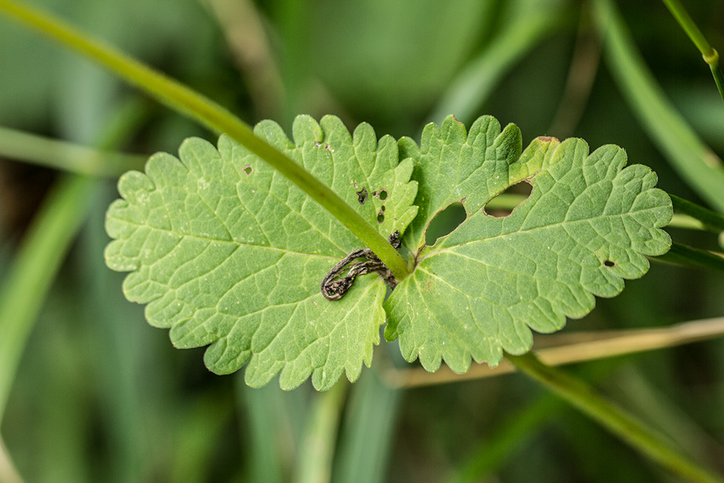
### Edge to edge, how wide is the green leaf near (260,250)? Roughly is fine. Spell it out.
One inch.

### Which lies at the greater depth: the insect-chewed hole near (508,200) or the pair of opposite leaves near (457,285)?
The insect-chewed hole.

### Give me the range from the camera to the green leaf near (260,250). Roughly is fine. Spell it out.
Three inches.

